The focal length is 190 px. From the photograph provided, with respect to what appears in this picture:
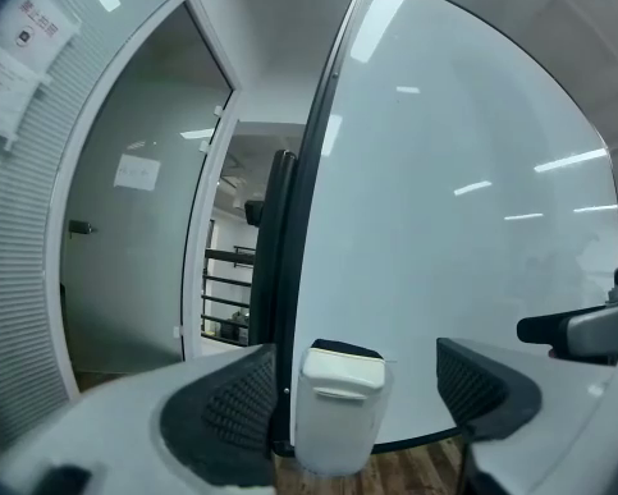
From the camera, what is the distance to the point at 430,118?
172mm

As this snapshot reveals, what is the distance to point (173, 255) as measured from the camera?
1.313 metres

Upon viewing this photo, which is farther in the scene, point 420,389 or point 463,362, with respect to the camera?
point 420,389

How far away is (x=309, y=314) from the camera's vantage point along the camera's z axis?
169 mm

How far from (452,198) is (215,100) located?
1809 millimetres

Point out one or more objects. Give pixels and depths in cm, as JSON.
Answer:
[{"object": "box", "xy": [339, 420], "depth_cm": 9.9}]

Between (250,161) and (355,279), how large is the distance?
391.3cm

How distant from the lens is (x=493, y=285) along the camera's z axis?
0.163m

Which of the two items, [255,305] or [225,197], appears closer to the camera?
[255,305]

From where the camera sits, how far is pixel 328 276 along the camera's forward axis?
0.170 meters

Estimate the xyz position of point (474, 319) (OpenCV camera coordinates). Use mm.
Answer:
(187, 85, 163)

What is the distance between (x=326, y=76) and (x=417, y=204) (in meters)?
0.175

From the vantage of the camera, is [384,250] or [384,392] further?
[384,250]

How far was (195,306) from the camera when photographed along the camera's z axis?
143.7cm

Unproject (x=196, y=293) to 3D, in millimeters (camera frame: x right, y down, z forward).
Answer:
(-887, 347, 1445)

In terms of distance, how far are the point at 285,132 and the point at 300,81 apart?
500 millimetres

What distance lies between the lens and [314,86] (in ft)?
4.710

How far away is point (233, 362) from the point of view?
6.8cm
